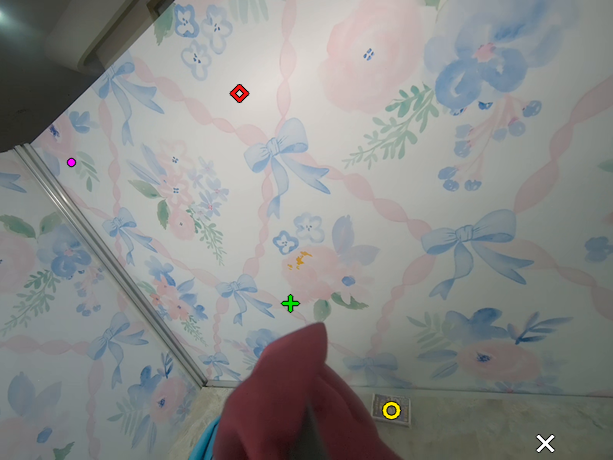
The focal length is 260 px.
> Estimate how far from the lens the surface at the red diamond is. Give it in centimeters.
47.4
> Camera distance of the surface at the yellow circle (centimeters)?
64.7
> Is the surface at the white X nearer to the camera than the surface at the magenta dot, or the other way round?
surface at the white X
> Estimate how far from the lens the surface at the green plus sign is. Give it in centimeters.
69.5
